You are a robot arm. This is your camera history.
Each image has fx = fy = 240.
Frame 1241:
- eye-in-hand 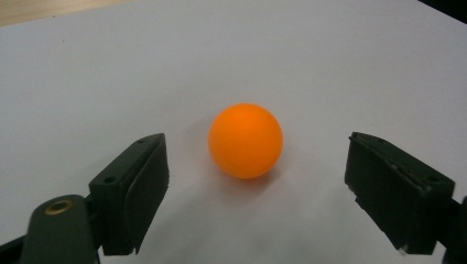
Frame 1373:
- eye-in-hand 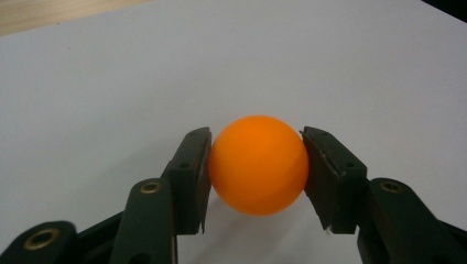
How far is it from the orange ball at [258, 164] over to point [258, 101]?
11.4 centimetres
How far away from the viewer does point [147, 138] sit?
15.3 centimetres
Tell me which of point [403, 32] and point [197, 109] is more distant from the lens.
point [403, 32]
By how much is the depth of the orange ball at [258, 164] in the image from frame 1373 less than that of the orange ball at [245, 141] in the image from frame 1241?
4.0 centimetres
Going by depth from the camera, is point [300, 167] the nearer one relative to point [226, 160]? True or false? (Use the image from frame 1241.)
false
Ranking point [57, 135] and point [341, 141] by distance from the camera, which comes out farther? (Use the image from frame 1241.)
point [341, 141]
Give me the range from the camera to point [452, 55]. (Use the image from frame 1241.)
25.0 centimetres
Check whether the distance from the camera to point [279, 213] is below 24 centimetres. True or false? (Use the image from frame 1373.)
true
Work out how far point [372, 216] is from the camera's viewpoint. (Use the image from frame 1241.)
8.1 centimetres
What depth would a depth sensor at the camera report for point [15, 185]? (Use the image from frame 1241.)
12.1 centimetres
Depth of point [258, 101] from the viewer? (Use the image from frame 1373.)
18.2 centimetres
